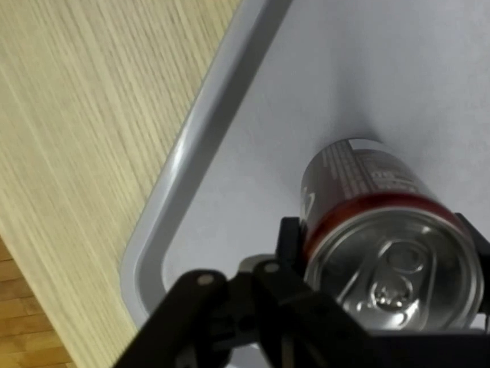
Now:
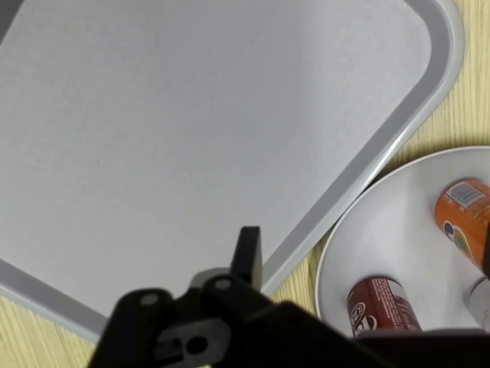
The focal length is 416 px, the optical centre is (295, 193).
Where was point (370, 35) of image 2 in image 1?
out of view
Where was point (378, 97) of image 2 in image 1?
out of view
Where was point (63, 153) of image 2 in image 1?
hidden
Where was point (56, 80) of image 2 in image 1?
[336, 98]
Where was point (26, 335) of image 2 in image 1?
out of view
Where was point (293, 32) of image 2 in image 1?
out of view
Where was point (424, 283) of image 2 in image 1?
out of view
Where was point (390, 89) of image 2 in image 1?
out of view
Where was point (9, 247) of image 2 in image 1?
hidden
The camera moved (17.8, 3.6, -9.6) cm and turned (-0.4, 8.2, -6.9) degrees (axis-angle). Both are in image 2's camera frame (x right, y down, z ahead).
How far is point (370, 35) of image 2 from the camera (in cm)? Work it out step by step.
In image 1: out of view, so can't triangulate
Depth by eye ≈ 31.8 cm
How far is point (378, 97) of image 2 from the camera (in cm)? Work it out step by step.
In image 1: out of view, so can't triangulate
Depth by eye ≈ 33.4 cm
